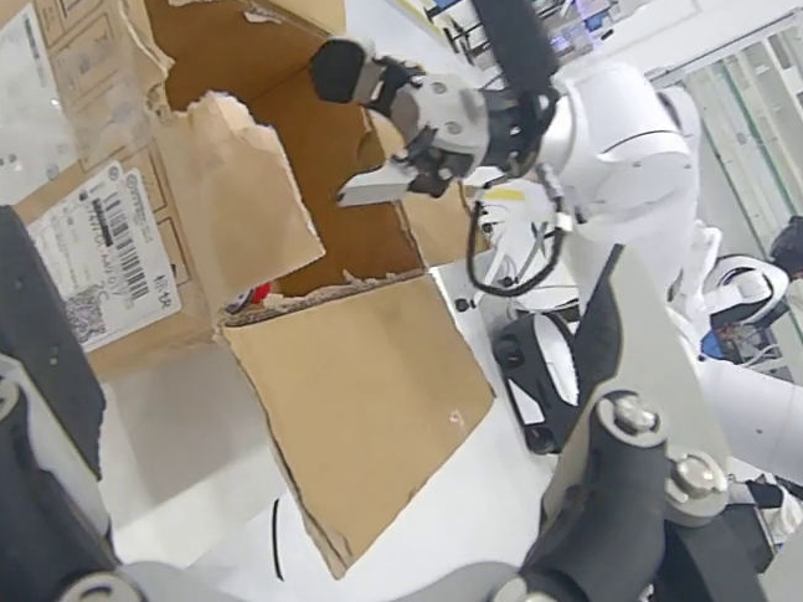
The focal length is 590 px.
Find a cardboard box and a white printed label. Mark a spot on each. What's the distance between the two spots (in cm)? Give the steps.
Cardboard box: pixel (204, 49), depth ~ 48.8 cm
White printed label: pixel (99, 245), depth ~ 30.7 cm
Difference in the image plane ~ 15.7 cm
Depth difference = 48.8 - 30.7 = 18.1 cm
Straight-line distance = sqrt(difference in the image plane**2 + depth difference**2) = sqrt(15.7**2 + 18.1**2) = 24.0 cm
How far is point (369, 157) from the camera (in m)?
0.563
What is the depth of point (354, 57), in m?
0.425
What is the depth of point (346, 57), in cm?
42.7
